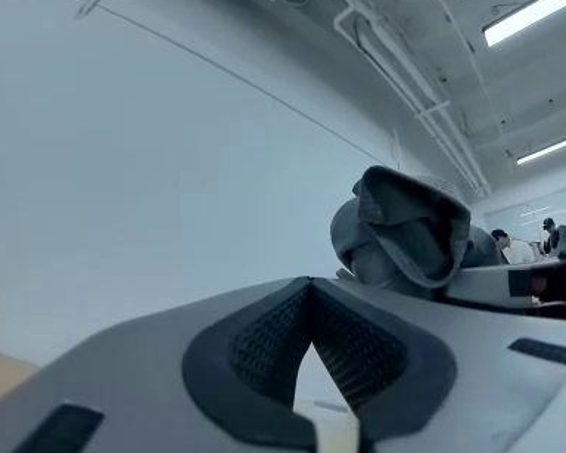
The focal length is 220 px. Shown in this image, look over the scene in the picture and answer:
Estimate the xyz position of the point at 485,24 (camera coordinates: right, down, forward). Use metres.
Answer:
(2.370, -2.224, 1.249)

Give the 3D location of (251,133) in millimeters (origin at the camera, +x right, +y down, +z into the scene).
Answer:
(-171, -466, 1070)

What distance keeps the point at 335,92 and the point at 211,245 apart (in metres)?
1.602

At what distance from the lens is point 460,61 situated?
191.0 centimetres

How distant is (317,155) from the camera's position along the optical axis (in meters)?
1.345

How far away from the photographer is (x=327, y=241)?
4.222 feet

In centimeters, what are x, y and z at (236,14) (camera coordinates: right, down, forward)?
(-38.6, -145.1, 111.4)

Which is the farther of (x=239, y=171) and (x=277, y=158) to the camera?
(x=277, y=158)

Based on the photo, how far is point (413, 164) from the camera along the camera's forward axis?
2361mm

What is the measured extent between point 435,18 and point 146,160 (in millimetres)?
3031

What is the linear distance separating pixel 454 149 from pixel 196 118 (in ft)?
10.451

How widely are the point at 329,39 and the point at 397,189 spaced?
90.90 inches

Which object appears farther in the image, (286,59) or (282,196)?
(286,59)

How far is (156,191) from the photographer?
79.0 cm

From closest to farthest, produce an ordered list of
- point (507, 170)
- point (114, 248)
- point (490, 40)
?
point (114, 248) < point (490, 40) < point (507, 170)

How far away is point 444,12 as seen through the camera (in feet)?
4.255

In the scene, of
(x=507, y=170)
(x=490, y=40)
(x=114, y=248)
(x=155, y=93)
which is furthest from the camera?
(x=507, y=170)

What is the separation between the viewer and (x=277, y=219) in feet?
3.623

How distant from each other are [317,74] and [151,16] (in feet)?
4.264

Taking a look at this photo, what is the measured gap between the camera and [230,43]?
1.058m

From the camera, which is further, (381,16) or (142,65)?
(381,16)

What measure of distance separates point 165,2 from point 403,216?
1607 millimetres

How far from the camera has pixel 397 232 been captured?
0.449 feet
